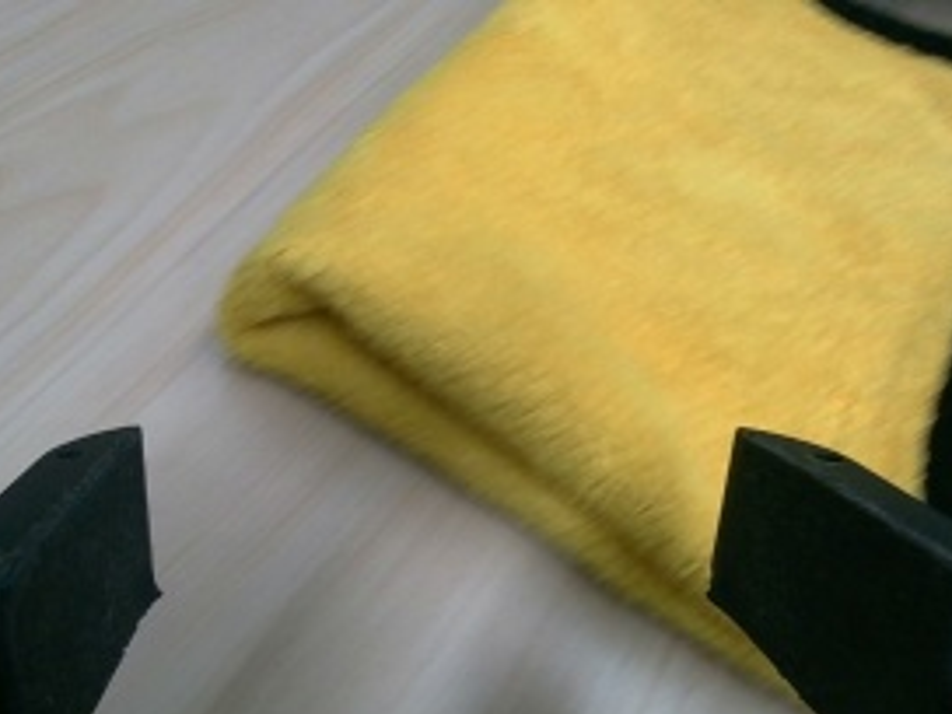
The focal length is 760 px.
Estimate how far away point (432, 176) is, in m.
0.16
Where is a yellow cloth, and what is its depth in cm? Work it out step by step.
Pixel: (628, 253)
Opposite edges: (418, 87), (933, 405)
Span in pixels = √((933 - 418)² + (405 - 87)²) = 605 px
Actual span ≈ 13.1 cm
Depth = focal length · actual span / span in pixels = 760 · 13.1 / 605 = 16.5 cm
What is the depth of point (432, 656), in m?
0.13
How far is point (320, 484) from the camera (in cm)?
14.4
